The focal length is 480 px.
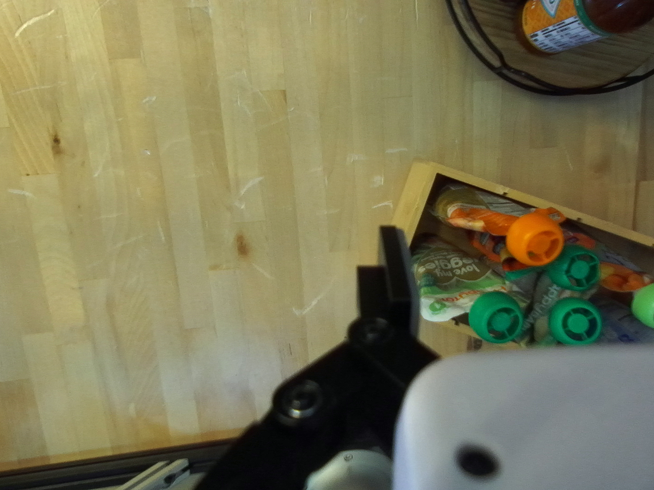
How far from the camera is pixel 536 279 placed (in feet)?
1.128

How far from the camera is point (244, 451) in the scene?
96mm

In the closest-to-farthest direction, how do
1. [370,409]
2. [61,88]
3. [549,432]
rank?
[549,432] < [370,409] < [61,88]

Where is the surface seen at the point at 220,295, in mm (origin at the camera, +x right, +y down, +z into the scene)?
(-98, 47, 449)

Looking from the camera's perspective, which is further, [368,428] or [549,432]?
[368,428]

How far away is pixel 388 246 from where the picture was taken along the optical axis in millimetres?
151

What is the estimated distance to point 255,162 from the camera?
1.387 ft

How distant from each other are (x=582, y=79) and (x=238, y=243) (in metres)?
0.350

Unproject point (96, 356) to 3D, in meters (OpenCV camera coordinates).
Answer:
(-0.212, 0.103, 0.451)

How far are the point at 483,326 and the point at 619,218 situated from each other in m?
0.279

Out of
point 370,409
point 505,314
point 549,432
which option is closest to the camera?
point 549,432

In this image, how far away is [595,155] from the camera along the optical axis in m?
0.452

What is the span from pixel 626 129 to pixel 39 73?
52.6cm

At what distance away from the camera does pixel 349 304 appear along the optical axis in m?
0.464

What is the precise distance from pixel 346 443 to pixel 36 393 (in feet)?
1.465

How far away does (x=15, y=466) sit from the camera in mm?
469

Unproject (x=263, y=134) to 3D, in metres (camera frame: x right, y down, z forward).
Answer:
(-0.055, -0.097, 0.418)

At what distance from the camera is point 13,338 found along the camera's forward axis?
43.9 cm

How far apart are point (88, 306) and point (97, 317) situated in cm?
1.3

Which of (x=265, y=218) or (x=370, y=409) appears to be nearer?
(x=370, y=409)

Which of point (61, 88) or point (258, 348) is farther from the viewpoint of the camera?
point (258, 348)

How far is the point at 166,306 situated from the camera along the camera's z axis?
17.57 inches

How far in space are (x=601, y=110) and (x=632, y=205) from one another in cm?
10.4
